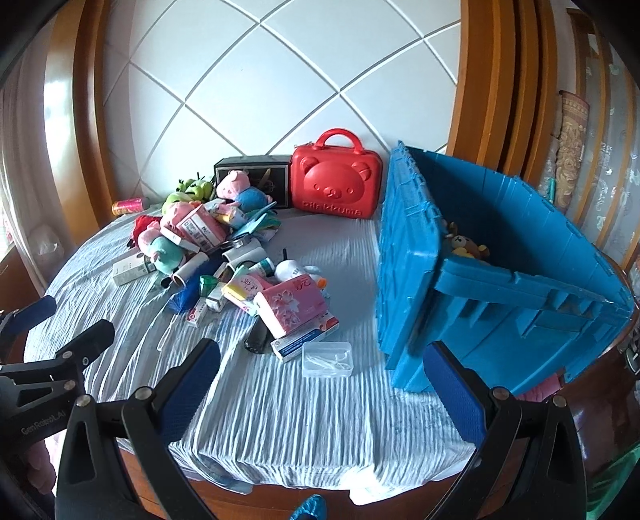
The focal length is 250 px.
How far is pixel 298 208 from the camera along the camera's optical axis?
2.770 ft

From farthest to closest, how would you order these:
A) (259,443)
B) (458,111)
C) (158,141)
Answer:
(158,141) → (458,111) → (259,443)

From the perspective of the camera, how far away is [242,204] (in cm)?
75.7

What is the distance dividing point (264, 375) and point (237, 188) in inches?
23.44

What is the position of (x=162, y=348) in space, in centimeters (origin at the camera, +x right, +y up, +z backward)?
(-31.7, -15.5, -40.5)

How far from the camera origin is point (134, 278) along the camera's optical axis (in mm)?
545

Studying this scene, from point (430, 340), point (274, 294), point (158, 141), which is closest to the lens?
point (430, 340)

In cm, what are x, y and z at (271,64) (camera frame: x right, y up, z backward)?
(-17.5, 73.8, -63.3)

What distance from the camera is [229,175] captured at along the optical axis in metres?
0.731

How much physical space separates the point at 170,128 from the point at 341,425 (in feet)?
3.706

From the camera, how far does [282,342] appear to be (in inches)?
16.66

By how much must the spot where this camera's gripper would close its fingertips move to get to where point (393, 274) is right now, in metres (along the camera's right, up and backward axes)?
(0.087, 0.033, -0.157)

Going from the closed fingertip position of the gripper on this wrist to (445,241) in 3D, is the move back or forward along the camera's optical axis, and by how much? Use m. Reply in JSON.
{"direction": "forward", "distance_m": 0.059}

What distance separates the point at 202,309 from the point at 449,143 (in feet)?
3.218

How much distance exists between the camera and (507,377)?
11.25 inches

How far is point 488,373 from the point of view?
0.286 meters

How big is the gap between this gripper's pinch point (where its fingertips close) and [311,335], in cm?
32.2

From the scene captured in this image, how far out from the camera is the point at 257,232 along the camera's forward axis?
0.676 meters

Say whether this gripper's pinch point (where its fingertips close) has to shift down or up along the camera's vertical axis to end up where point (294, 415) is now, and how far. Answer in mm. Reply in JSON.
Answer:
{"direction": "down", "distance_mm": 191}

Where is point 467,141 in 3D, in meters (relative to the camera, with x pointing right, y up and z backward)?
(0.551, 0.484, -0.706)

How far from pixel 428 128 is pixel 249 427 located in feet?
3.529

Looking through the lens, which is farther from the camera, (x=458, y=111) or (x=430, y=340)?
(x=458, y=111)

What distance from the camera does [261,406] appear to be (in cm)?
34.7

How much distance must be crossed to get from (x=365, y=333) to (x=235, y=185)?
1.977ft

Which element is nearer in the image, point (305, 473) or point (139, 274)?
point (305, 473)

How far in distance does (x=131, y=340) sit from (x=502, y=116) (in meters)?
1.309
